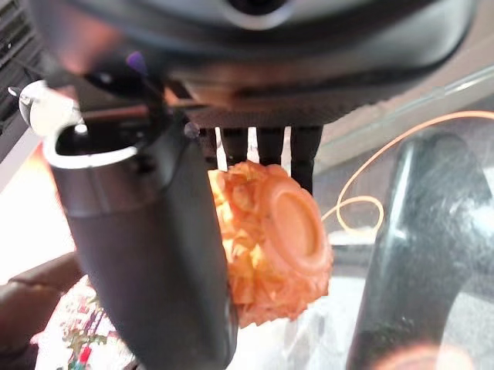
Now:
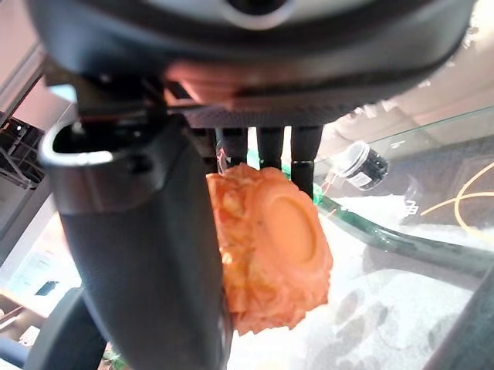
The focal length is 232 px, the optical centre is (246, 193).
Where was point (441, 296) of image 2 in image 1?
[348, 291]
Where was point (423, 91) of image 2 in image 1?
hidden
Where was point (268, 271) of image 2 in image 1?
moved
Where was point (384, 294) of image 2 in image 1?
hidden
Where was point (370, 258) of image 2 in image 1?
hidden
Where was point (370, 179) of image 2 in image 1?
hidden
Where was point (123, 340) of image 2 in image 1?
on the gripper
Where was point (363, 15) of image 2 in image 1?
on the gripper
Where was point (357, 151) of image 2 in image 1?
hidden
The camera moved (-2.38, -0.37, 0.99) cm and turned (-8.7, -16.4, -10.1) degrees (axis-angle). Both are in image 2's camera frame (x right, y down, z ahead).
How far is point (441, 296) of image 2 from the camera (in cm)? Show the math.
Same point in image 1: (348, 291)
Lens distortion: small
Without the rotation = (348, 291) rotated by (8.7, 16.4, 10.1) degrees = (411, 289)
Parallax in x = 411 − 441 = -30 px
Pixels from centre = 411 − 246 = 165 px
Depth = (focal length × move right − pixels from centre × move ahead) / parallax = (232 × (-2.38) − 165 × 0.99) / (-30) = (-552.16 − 163.35) / (-30) = -715.51 / (-30) = 23.9 cm
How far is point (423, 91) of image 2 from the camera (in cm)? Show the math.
Same point in image 1: hidden, so can't triangulate
Depth ≈ 50.2 cm
